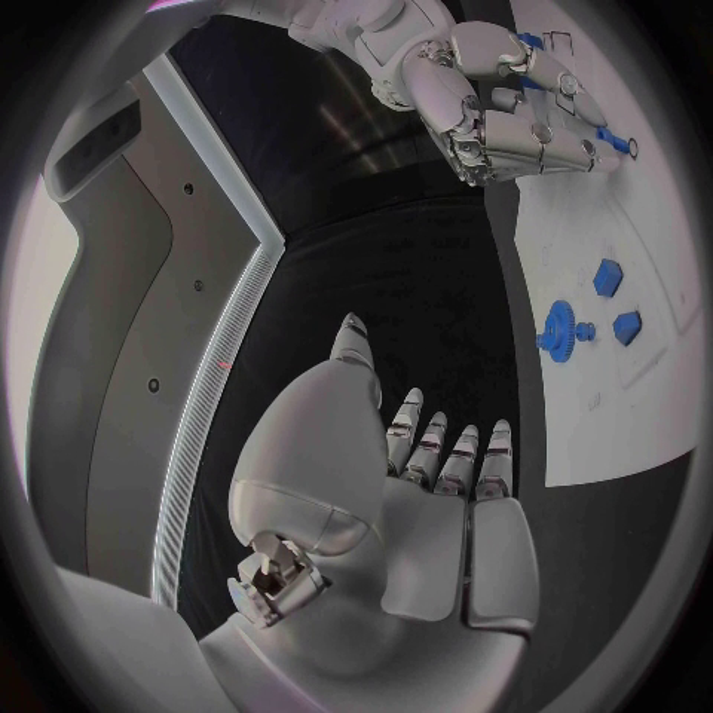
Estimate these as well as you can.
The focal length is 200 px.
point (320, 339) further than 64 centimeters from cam Yep
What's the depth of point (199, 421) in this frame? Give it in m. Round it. 0.99
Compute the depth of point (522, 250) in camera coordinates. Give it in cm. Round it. 29
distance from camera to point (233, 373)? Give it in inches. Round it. 44
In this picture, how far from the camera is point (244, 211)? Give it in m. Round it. 1.31
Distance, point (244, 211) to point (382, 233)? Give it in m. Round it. 1.14
